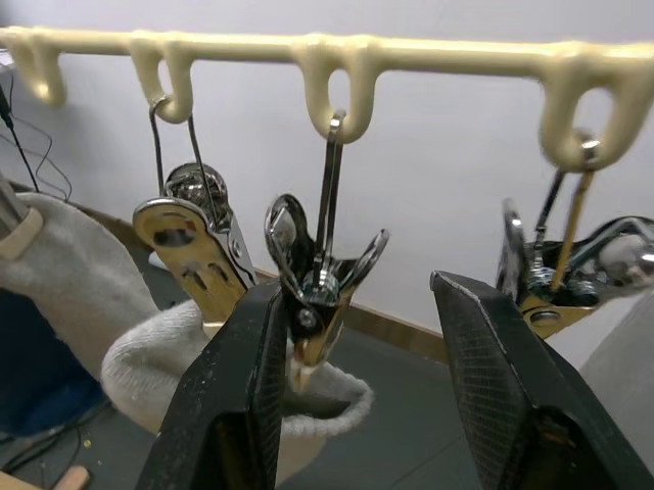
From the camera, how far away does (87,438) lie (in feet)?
3.02

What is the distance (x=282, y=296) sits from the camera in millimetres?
92

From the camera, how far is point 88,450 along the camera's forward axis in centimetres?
91.1

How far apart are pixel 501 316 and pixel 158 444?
0.06m

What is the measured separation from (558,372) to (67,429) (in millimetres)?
1162

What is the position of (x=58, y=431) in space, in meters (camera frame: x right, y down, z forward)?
(-0.635, 0.444, 0.926)

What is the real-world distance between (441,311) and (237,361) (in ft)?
0.17

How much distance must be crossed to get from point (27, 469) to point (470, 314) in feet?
3.87

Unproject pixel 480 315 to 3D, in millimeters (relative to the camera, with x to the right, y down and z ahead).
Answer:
(29, 14, 77)

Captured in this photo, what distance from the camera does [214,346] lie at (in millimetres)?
73

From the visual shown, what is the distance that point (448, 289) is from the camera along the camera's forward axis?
9.7cm

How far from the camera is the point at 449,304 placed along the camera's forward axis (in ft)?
0.31

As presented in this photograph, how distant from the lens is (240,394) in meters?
0.06

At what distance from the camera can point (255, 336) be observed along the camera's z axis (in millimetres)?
74

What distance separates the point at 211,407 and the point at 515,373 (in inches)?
1.90

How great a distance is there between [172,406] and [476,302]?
5.9cm

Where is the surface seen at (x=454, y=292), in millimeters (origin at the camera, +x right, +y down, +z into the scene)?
(29, 11, 92)

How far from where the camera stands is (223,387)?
2.52 inches
